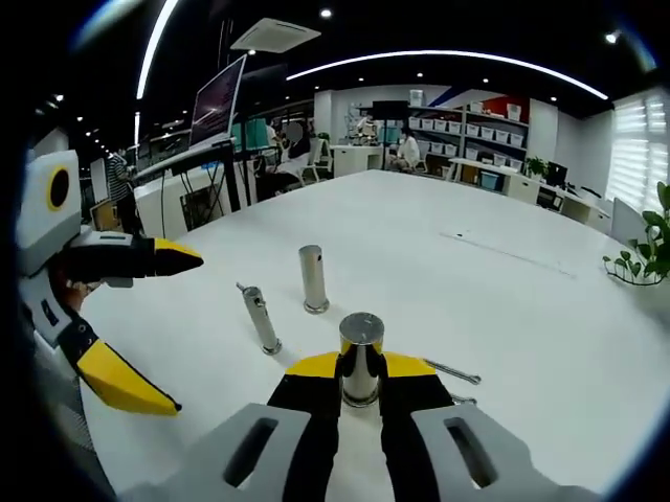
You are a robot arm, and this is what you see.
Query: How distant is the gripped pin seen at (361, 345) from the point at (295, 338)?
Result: 0.11 m
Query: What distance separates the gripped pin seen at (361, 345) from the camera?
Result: 0.09 m
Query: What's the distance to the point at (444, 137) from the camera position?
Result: 4.09 m
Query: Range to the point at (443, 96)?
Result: 3.92 m
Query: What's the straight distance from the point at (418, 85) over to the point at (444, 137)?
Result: 1.63 m
